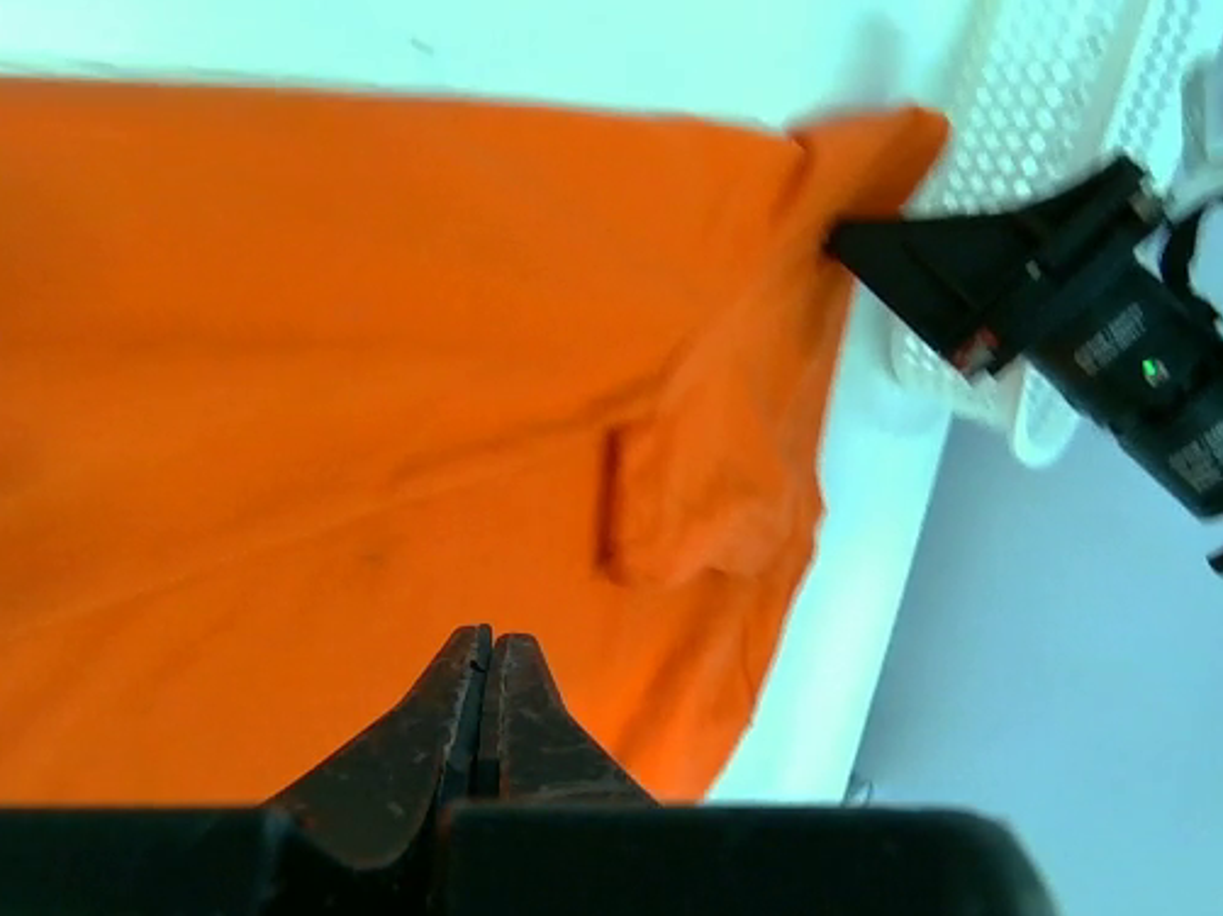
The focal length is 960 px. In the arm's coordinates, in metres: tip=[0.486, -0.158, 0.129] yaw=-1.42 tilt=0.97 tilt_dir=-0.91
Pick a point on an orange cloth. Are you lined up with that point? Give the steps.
Orange cloth: at (188, 400)
Going straight down, the gripper lands at: (138, 492)
Error right in the picture ≈ 0.016 m
Error up in the picture ≈ 0.017 m
Picture right, in the arm's axes = (cos(yaw), sin(yaw)) = (cos(-1.42), sin(-1.42)) = (0.150, -0.989)
Picture up, in the arm's axes = (-sin(yaw), cos(yaw)) = (0.989, 0.150)
Move = error right × picture right + error up × picture up = 0.016 × (0.150, -0.989) + 0.017 × (0.989, 0.150) = (0.019, -0.013) m
New position = tip + move = (0.486, -0.158) + (0.019, -0.013) = (0.505, -0.171) m
Length of the move = √(0.019² + (-0.013)²) = 0.023 m
Lined up (within 0.02 m)? 0.023 ≥ 0.02, so no
